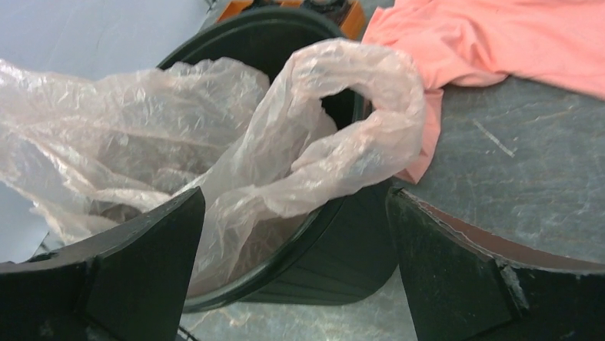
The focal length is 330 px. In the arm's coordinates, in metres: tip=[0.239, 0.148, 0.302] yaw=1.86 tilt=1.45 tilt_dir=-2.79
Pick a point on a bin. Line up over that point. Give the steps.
Bin: at (332, 264)
Spot straight below the gripper: (313, 211)
Gap right in the picture ≈ -0.031 m, ignoring height (the point only appears right of the landing spot because of the viewpoint)
Gap up in the picture ≈ -0.001 m
Picture right, in the arm's axes = (cos(yaw), sin(yaw)) = (cos(1.86), sin(1.86)) = (-0.285, 0.958)
Picture up, in the arm's axes = (-sin(yaw), cos(yaw)) = (-0.958, -0.285)
Move = gap right · picture right + gap up · picture up = -0.031 · (-0.285, 0.958) + (-0.001) · (-0.958, -0.285) = (0.010, -0.029) m
Goal = tip + move = (0.239, 0.148) + (0.010, -0.029) = (0.249, 0.119) m
Length of the move = √(0.010² + (-0.029)²) = 0.031 m
Lined up before moving (within 0.02 m)? 0.031 ≥ 0.02, so no
